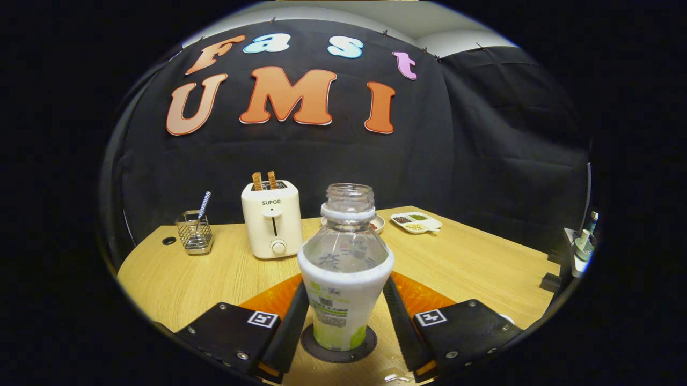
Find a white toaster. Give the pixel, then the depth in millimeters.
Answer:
(271,225), 292 millimeters

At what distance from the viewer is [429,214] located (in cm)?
68.7

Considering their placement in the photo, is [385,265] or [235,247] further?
[235,247]

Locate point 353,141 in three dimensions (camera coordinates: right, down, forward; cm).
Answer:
(1.8, -26.4, 65.3)

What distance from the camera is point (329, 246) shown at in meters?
0.096

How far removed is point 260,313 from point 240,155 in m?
0.591

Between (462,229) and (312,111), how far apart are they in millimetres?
708

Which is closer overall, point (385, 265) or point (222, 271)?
point (385, 265)

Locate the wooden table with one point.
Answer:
(472,262)

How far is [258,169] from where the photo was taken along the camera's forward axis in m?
0.537

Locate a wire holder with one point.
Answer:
(194,231)

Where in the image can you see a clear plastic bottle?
(343,268)

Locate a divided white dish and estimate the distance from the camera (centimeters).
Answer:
(416, 221), 52.6 centimeters

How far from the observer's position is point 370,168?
2.339 feet

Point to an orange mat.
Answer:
(271, 300)

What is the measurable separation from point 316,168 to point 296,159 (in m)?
0.083

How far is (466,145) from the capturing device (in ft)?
2.970

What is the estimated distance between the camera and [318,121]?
1.896 ft

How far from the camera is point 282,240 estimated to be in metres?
0.305

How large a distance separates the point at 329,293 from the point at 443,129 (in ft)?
3.628

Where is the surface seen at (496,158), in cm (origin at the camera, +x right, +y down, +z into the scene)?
(92.3, -29.8, 77.6)

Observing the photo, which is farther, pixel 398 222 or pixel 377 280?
pixel 398 222

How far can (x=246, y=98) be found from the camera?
0.445 meters
